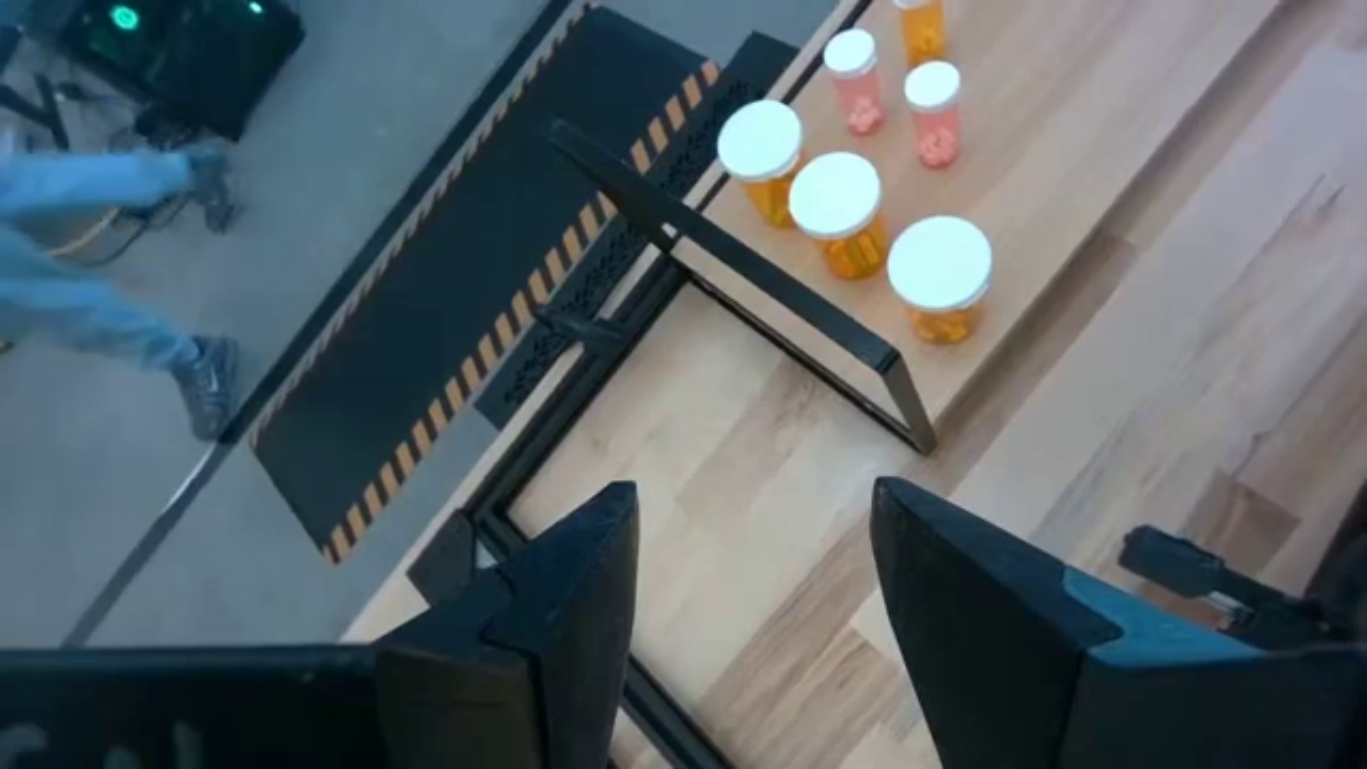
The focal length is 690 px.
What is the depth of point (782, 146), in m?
0.359
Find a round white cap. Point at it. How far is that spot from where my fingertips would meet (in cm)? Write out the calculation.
Where the fingertips would meet: at (754, 512), depth ≈ 11.0 cm
Round white cap: at (943, 248), depth ≈ 31.4 cm
Forward = object depth - fingertip depth = 31.4 - 11.0 = 20.4 cm
Right of the fingertips ≈ 10.5 cm
Down from the fingertips ≈ -8.4 cm
Distance = √(forward² + right² + down²) = √(20.4² + 10.5² + (-8.4)²) = 24.4 cm
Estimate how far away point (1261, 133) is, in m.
0.380
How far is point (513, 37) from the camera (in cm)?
186.5
